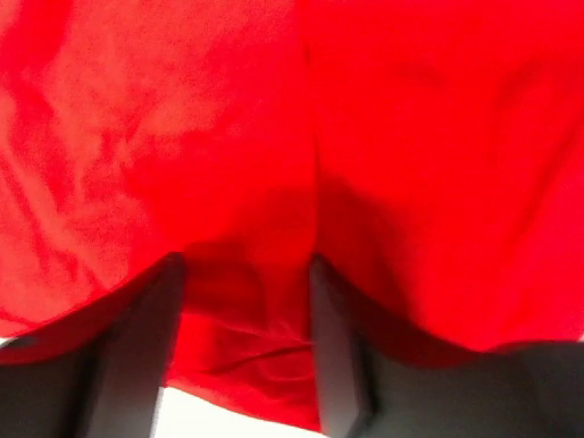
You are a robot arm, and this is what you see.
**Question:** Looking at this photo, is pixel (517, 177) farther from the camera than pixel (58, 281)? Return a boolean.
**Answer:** False

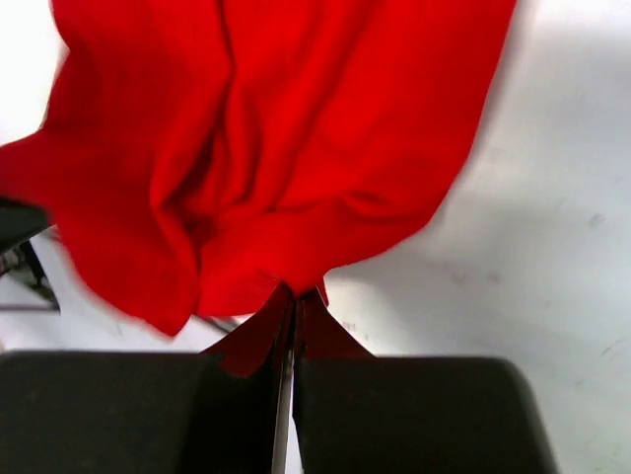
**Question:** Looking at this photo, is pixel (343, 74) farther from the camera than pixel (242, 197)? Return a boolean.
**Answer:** False

